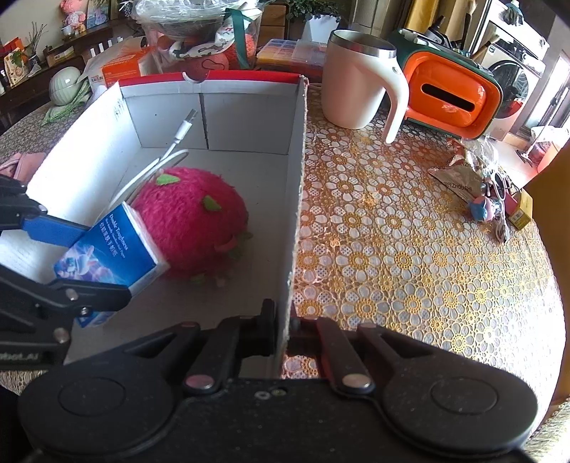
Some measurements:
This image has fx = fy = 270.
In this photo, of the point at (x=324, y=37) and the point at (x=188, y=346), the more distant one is the point at (x=324, y=37).
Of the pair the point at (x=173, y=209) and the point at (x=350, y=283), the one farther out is the point at (x=350, y=283).
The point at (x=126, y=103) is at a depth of 243 millimetres.
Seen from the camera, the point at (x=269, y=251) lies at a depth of 243 millimetres.
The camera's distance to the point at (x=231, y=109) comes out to 253 millimetres.
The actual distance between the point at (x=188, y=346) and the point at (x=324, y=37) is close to 1763 millimetres.
